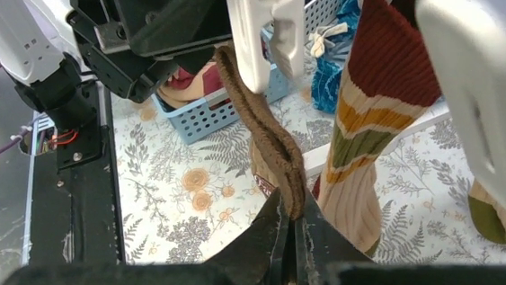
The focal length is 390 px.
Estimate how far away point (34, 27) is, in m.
0.494
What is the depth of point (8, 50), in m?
0.491
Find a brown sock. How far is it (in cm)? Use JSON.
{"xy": [279, 151], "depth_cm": 11.2}
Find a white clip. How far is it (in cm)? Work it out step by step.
Location: (274, 3)
Edges: (228, 9), (303, 9)
Size in pixels = 303 − 228 = 75 px
Actual size ≈ 2.2 cm
Distance = focal length × actual size ÷ size in pixels = 390 × 2.2 ÷ 75 = 11.4 cm
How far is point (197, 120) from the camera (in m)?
0.591
